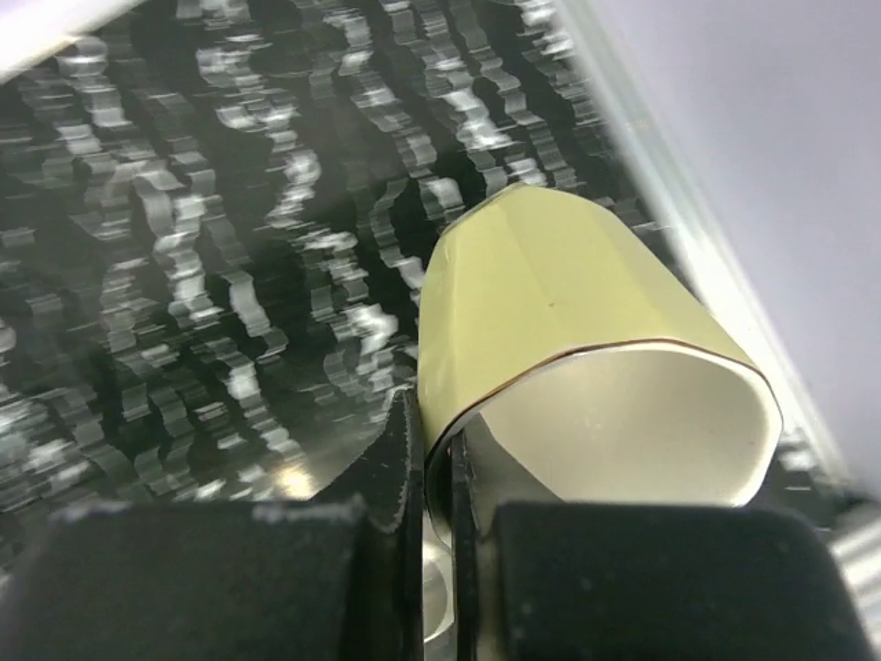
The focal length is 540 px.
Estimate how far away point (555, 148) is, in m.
0.462
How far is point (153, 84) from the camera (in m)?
0.477
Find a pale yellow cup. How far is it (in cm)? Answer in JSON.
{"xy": [560, 336], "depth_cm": 11.7}
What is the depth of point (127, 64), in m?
0.478
